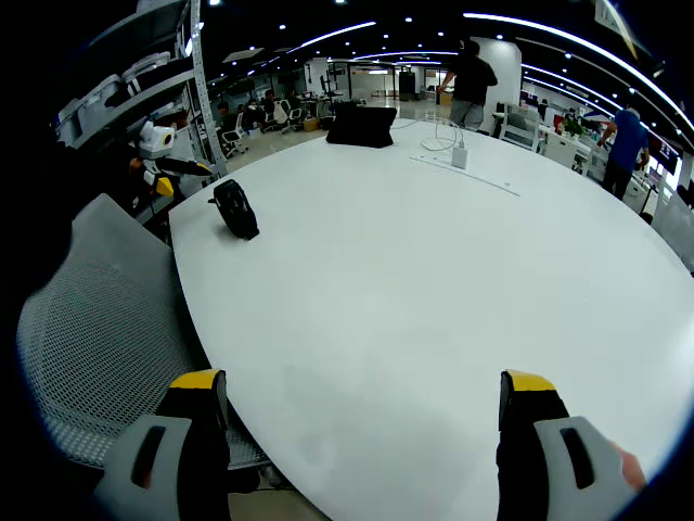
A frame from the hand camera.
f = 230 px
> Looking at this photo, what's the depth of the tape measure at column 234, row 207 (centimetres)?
The tape measure at column 234, row 207 sits about 31.5 cm away.
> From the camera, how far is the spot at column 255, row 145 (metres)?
It's about 3.675 m away.
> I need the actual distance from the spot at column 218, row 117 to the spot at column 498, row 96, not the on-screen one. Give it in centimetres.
585.3 cm or so.
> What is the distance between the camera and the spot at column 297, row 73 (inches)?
Depth: 163.6 in.
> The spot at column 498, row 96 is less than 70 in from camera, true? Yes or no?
no
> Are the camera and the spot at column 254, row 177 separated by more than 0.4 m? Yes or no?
yes
